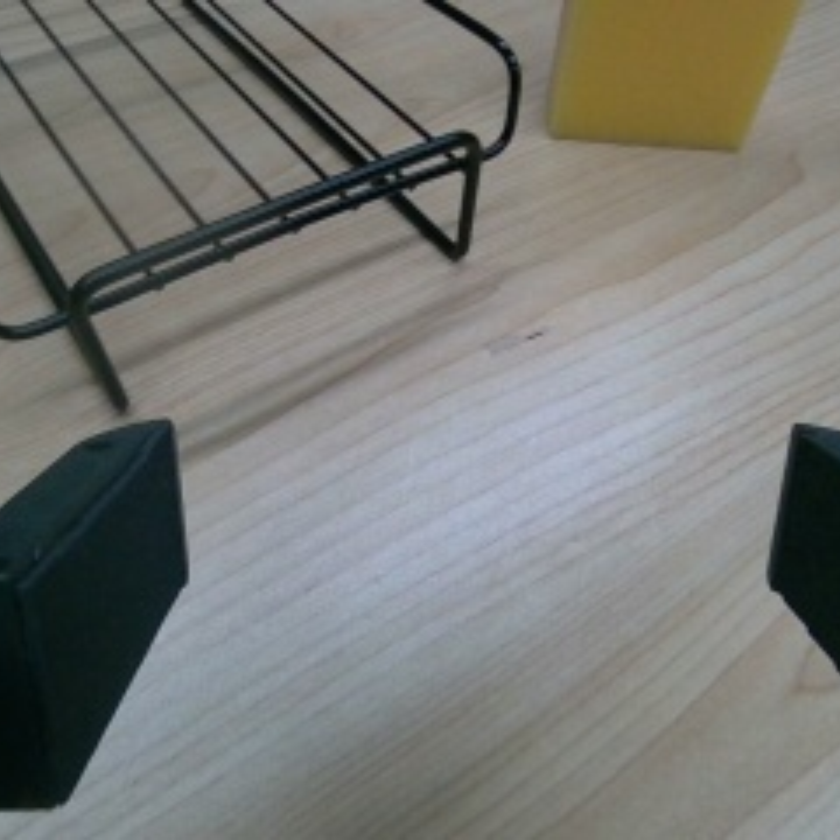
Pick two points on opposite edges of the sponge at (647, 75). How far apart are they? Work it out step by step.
True size ~ 7.2 cm
Endpoints: (551, 75), (771, 75)
Size in pixels = 771 - 551 = 220 px
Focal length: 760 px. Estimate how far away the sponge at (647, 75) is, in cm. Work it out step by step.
Depth = focal length * true size / size in pixels = 760 * 7.2 / 220 = 24.9 cm
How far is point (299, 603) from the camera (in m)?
0.167
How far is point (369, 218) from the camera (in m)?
0.242
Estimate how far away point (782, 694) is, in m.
0.160
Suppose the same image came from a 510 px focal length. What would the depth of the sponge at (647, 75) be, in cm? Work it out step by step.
Depth = focal length * true size / size in pixels = 510 * 7.2 / 220 = 16.7 cm
